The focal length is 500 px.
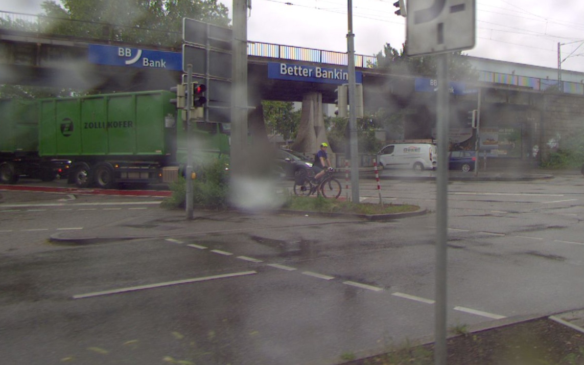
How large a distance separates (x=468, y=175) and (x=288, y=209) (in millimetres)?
14530

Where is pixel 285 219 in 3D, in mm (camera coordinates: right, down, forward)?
(-133, 735, 10854)

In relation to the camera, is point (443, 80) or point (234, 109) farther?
point (234, 109)

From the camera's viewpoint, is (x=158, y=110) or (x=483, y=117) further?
(x=483, y=117)

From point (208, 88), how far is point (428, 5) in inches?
462

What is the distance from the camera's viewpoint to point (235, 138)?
1388cm

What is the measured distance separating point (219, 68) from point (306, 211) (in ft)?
15.4

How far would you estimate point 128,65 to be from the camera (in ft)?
86.2

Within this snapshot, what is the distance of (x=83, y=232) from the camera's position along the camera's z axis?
887 cm

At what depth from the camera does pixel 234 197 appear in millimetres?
13547

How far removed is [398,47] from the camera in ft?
8.68

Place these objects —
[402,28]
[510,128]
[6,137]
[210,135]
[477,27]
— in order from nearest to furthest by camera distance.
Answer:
[477,27]
[402,28]
[210,135]
[6,137]
[510,128]

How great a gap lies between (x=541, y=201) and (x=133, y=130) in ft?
49.4

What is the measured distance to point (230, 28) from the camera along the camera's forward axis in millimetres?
13789

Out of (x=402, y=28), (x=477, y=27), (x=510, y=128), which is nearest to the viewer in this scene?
(x=477, y=27)

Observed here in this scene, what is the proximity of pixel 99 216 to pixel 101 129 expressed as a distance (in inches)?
399

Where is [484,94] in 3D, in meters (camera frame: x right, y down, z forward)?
(15.47, -6.74, 39.47)

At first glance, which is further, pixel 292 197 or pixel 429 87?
pixel 292 197

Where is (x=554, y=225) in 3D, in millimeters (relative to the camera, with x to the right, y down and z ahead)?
(4980, 780, 9427)

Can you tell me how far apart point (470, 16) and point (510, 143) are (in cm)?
4333

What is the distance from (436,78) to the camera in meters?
2.59

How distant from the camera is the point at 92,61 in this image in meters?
25.4

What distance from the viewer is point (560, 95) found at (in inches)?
1678
